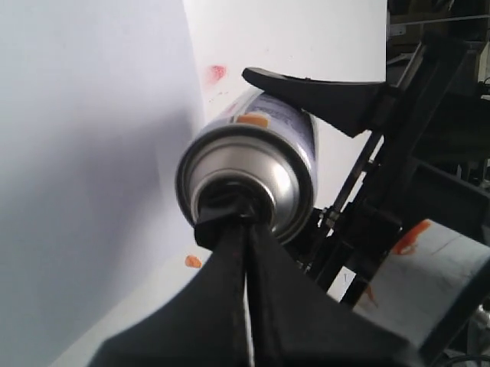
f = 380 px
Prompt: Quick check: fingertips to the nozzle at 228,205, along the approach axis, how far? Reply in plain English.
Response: The axial distance from the jaws to the nozzle at 228,205 is 0.8 centimetres.

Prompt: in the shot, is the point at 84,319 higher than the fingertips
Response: No.

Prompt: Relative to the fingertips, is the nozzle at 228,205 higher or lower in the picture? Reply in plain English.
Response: The nozzle at 228,205 is higher in the picture.

